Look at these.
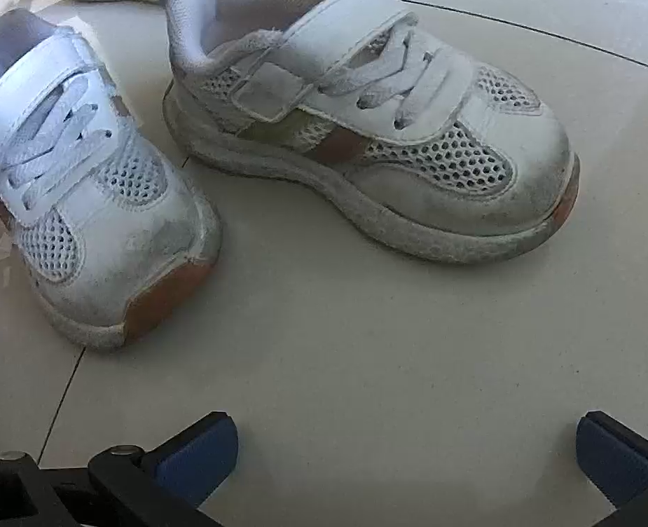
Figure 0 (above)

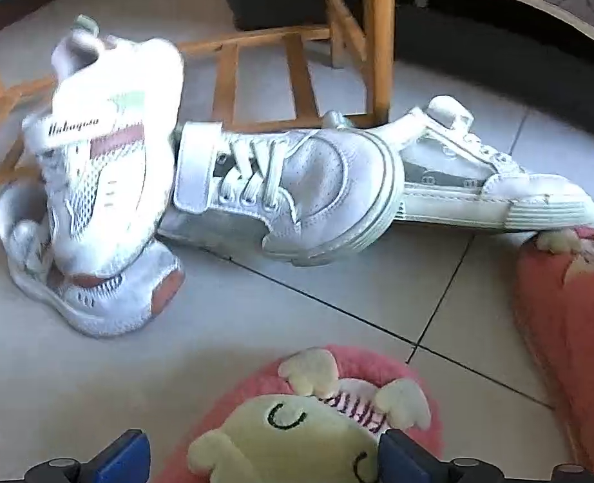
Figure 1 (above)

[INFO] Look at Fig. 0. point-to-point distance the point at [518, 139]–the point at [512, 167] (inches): 0.3
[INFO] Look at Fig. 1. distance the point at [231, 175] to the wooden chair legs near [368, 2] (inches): 5.9
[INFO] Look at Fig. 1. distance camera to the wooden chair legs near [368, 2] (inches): 11.4
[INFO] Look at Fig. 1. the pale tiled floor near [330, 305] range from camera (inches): 11.9
